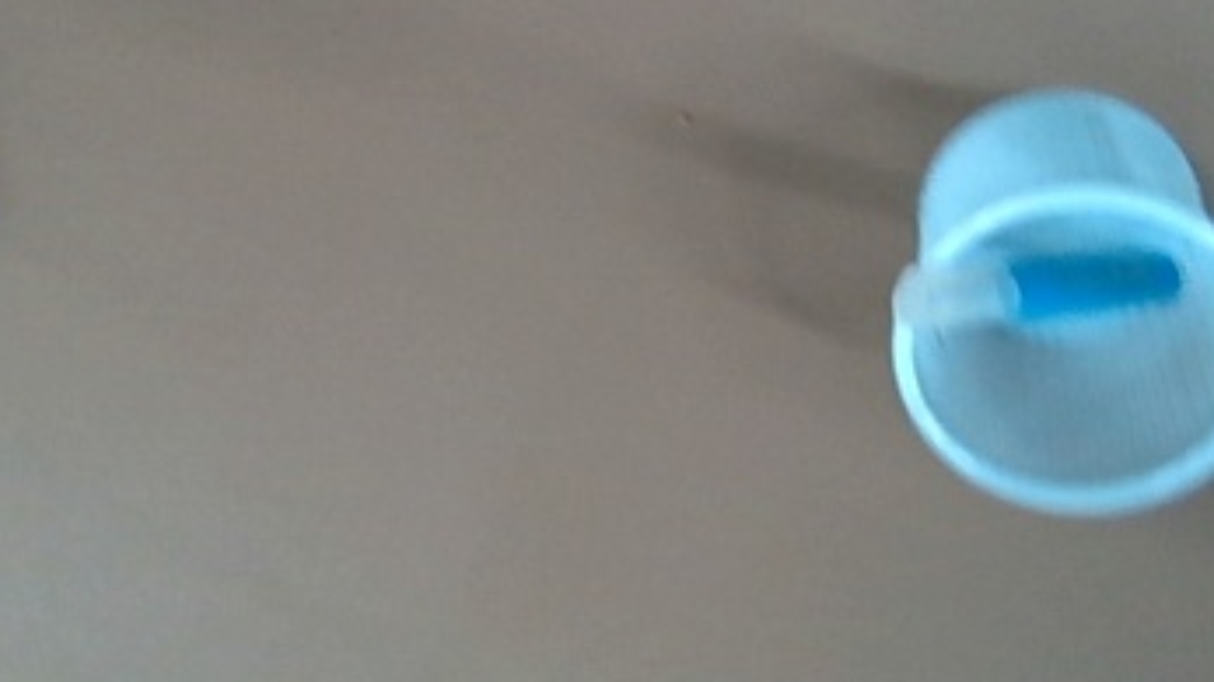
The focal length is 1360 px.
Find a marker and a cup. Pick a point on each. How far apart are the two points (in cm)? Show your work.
Marker: pixel (1089, 285), depth ≈ 37.6 cm
Cup: pixel (1089, 428), depth ≈ 38.3 cm
Offset across the image ≈ 4.1 cm
Depth offset = 38.3 − 37.6 = 0.7 cm
Distance = √(offset across the image² + depth offset²) = √(4.1² + 0.7²) = 4.2 cm
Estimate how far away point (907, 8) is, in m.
0.41
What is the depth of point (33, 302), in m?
0.56
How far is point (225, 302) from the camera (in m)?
0.53
